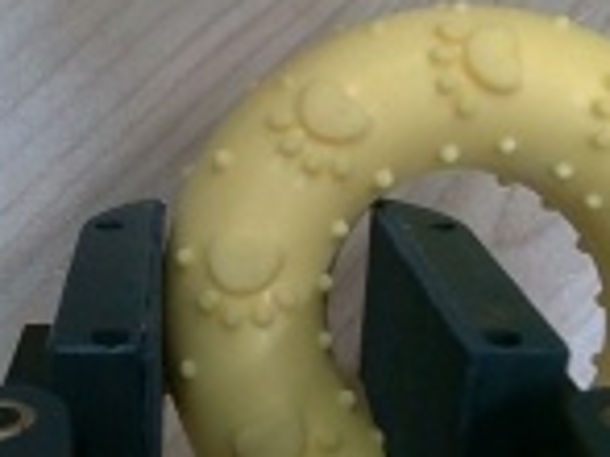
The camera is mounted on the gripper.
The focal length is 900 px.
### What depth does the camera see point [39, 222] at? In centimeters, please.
Approximately 14.6 centimeters.

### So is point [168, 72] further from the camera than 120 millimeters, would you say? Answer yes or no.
Yes.

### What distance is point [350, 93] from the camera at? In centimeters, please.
About 8.3 centimeters.

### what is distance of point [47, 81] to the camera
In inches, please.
Its depth is about 5.9 inches.

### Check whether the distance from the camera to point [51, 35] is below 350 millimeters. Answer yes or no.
Yes.

